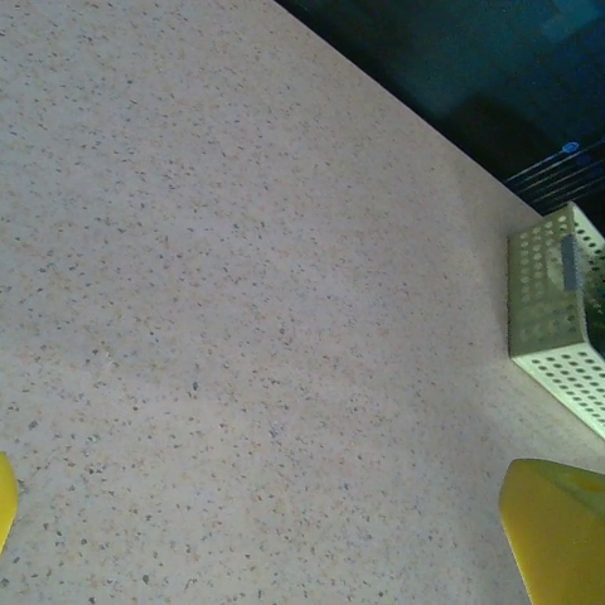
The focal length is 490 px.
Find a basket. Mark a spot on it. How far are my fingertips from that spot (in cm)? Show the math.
Where the fingertips would meet: pixel (256, 482), depth ≈ 9.3 cm
Basket: pixel (570, 282), depth ≈ 51.9 cm
Ahead = object depth - fingertip depth = 51.9 - 9.3 = 42.6 cm
Right of the fingertips ≈ 34.1 cm
Down from the fingertips ≈ -5.4 cm
Straight-line distance = √(ahead² + right² + down²) = √(42.6² + 34.1² + (-5.4)²) = 54.8 cm
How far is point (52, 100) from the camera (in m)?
0.30
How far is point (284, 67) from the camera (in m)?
0.46
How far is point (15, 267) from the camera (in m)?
0.26
